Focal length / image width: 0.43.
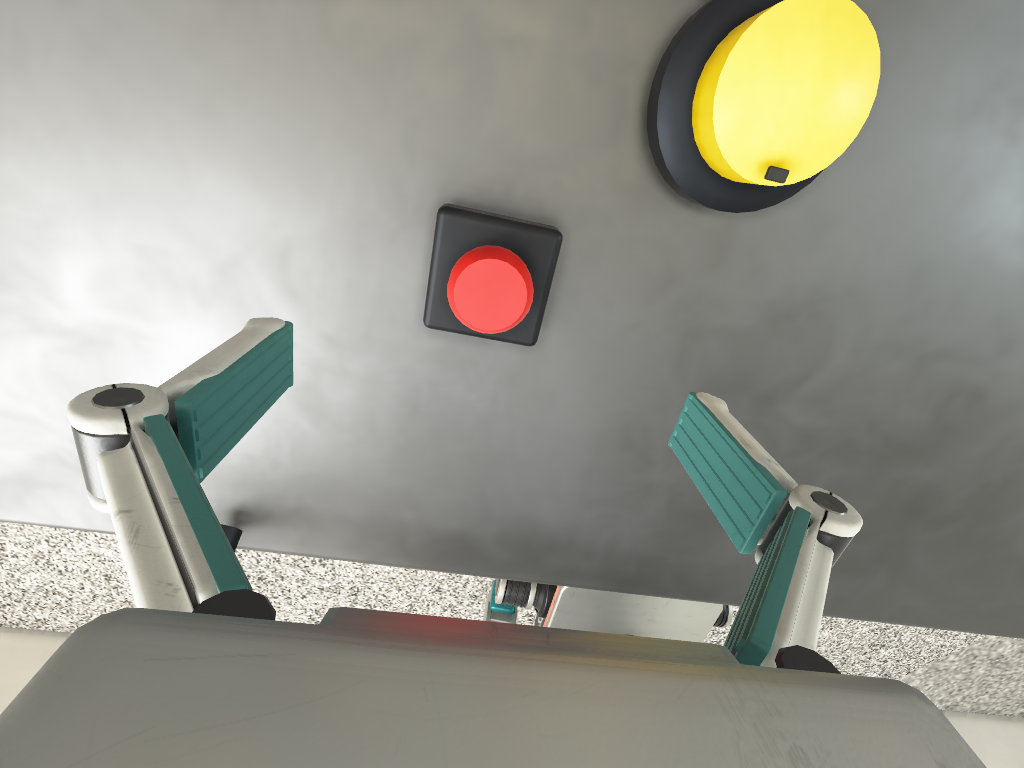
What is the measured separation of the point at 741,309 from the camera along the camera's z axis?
315 millimetres

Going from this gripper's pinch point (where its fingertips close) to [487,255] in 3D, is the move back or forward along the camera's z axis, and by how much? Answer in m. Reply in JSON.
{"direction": "forward", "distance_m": 0.071}

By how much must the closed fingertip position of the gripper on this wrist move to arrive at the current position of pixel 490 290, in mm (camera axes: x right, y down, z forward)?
(-6, -51, 77)

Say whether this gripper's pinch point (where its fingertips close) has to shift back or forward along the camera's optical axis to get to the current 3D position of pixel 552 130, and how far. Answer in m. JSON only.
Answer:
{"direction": "forward", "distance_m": 0.090}

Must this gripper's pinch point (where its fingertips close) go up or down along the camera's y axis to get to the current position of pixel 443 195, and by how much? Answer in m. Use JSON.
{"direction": "up", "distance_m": 0.113}

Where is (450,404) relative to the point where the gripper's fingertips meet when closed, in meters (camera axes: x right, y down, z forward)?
(-0.039, 0.014, 0.167)

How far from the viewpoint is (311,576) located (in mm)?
1515

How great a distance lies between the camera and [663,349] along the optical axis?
0.326m

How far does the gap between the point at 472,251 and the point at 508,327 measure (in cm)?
4.6

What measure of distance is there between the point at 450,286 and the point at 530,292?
0.044 metres

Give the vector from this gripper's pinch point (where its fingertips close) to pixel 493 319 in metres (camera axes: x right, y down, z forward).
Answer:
(-0.004, -0.037, 0.084)

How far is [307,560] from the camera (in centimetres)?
148.3

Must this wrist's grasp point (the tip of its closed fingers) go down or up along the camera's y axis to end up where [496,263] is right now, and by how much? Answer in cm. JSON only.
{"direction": "up", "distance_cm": 6.4}

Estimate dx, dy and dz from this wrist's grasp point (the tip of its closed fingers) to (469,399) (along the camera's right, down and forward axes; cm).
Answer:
(-2.5, 1.0, 16.5)

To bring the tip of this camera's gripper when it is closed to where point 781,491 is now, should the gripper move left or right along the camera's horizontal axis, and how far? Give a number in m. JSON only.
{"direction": "right", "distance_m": 0.079}

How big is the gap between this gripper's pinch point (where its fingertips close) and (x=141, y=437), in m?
0.105

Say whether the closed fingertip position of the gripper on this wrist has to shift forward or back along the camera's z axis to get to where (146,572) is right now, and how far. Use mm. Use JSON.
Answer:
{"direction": "back", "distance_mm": 98}

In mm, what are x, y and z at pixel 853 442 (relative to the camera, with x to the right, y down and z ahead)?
(273, 47, 369)

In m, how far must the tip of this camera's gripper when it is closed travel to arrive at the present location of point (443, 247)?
0.127

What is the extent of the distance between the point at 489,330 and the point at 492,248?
4.4 centimetres
